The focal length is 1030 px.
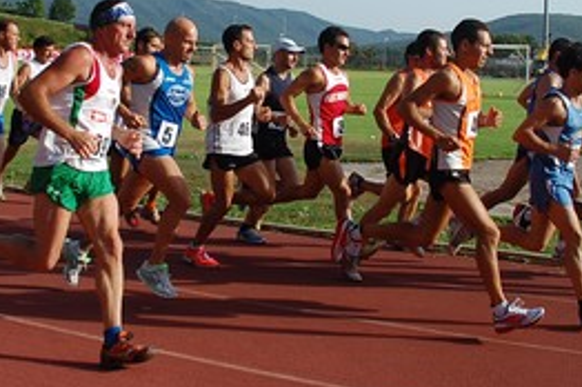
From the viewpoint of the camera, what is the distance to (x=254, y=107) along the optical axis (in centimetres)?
931

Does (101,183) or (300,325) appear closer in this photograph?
(101,183)

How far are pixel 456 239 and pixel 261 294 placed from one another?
8.23ft

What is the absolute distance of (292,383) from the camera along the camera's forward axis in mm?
5980

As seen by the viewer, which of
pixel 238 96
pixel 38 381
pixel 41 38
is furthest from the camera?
pixel 41 38

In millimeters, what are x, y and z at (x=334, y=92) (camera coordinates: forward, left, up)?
(9630, -406, 950)

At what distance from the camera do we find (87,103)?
19.9ft

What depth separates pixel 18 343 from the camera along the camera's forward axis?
6586 mm

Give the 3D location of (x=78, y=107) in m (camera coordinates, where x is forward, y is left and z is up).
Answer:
(6.05, 1.26, 0.51)

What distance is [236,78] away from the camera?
8.96m

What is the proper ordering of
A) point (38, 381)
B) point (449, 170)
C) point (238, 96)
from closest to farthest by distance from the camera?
1. point (38, 381)
2. point (449, 170)
3. point (238, 96)

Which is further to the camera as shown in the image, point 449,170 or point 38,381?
point 449,170

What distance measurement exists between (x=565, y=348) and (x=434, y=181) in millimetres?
1377

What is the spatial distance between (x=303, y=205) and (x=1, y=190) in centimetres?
379

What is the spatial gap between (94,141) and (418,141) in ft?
11.4

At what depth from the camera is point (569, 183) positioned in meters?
7.35

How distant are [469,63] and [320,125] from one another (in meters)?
2.68

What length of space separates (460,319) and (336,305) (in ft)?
3.09

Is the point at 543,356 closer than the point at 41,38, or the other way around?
the point at 543,356

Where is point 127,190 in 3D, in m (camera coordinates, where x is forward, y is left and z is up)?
(9.02, 1.43, 0.03)

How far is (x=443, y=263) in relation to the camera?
31.9 feet

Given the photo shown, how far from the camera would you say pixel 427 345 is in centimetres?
689

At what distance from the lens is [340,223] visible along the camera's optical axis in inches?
367
